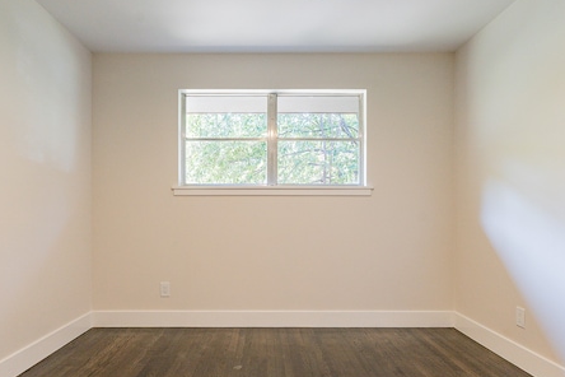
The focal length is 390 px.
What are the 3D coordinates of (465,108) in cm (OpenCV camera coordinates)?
(156, -68, 340)

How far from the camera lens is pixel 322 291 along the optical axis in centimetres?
348

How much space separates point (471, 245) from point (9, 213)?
3.37 meters

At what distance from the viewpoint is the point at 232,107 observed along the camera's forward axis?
366 centimetres

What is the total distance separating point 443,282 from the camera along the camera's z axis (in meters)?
3.53

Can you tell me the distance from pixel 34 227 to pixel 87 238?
788 mm

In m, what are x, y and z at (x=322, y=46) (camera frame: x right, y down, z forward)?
(0.34, -1.22, 3.39)

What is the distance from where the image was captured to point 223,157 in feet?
11.9

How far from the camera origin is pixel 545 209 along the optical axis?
2.42 metres

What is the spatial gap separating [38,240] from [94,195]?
2.87 feet

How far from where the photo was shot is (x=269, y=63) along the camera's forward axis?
353cm

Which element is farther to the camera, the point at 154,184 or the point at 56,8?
the point at 154,184

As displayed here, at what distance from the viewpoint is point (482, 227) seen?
3101mm

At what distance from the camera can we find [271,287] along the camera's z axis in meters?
3.47

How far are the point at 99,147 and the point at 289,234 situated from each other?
1.88 meters

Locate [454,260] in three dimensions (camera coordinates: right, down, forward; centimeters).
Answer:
(154, 64, 352)

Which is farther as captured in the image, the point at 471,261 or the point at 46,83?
the point at 471,261

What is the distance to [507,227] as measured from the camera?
2.79m

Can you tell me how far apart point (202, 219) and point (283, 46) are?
5.50ft

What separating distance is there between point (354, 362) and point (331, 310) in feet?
2.71
